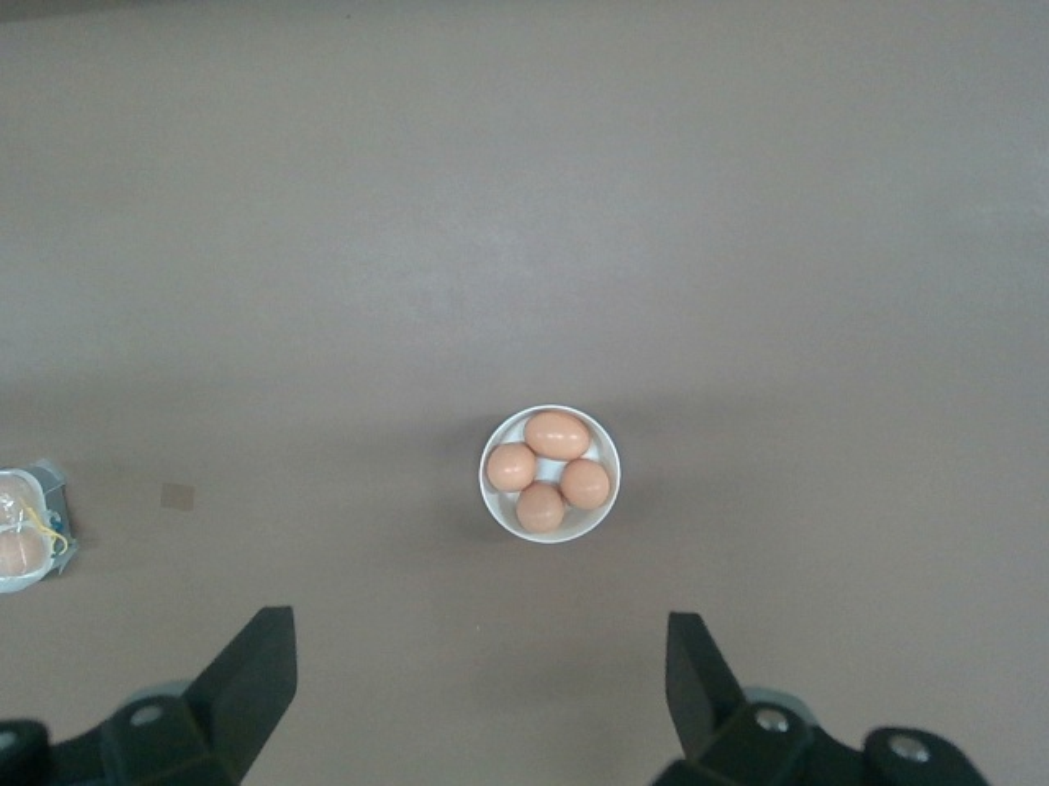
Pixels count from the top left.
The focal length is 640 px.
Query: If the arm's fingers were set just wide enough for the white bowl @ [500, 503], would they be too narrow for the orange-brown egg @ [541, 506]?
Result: no
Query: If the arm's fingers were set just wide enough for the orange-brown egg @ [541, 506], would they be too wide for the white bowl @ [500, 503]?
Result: no
